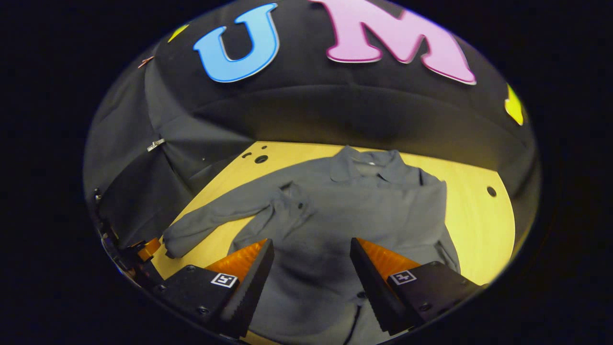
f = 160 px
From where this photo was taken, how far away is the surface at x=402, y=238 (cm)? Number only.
22.1
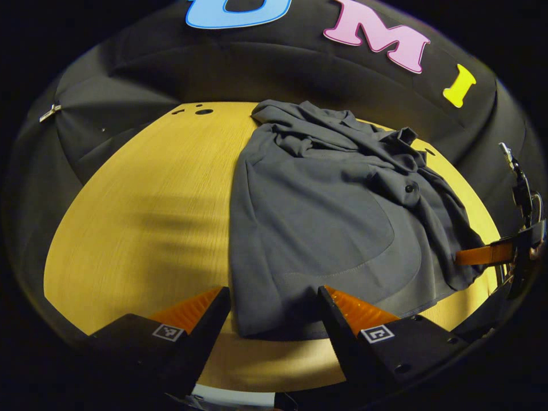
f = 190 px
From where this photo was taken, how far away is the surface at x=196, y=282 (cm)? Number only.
14.3
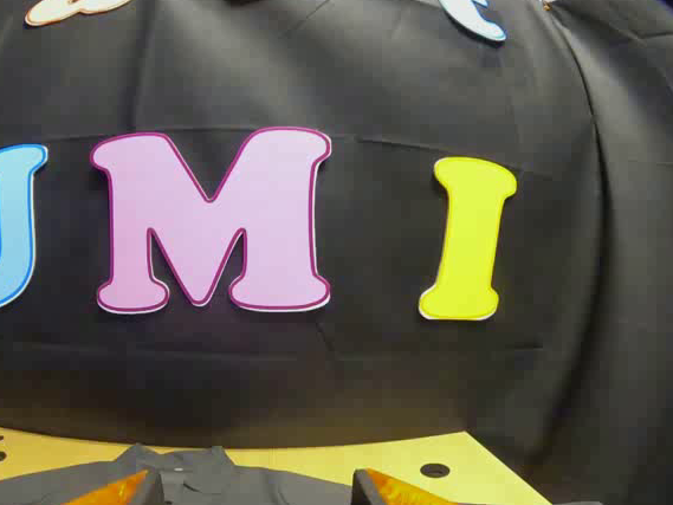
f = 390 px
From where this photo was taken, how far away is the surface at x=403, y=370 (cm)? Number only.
62.6
